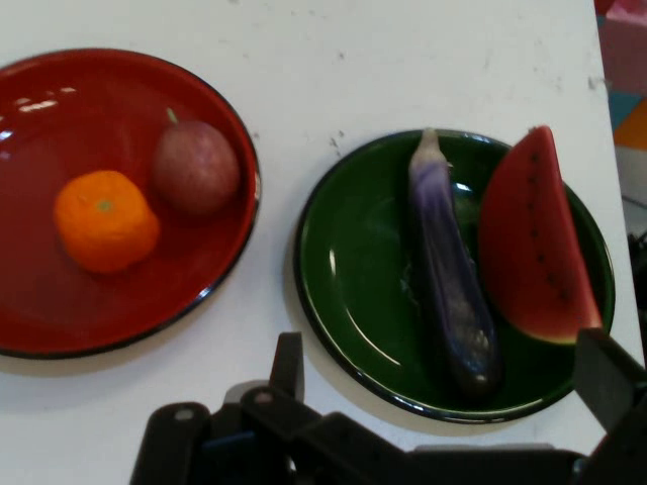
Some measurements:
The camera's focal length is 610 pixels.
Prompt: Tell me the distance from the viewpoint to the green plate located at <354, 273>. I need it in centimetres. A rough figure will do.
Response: 45 cm

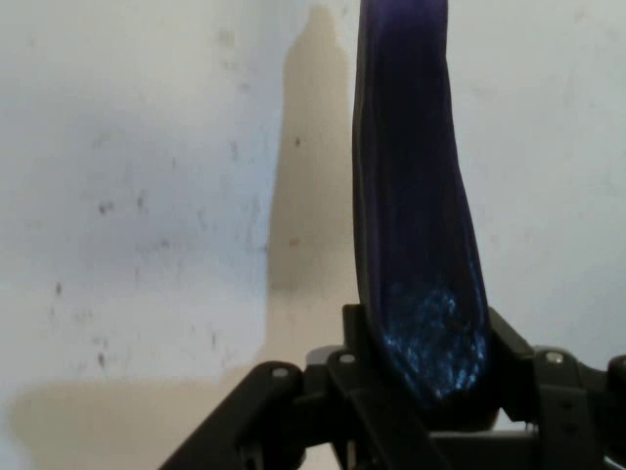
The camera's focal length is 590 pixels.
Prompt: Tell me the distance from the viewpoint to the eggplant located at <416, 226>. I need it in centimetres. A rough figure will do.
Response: 16 cm

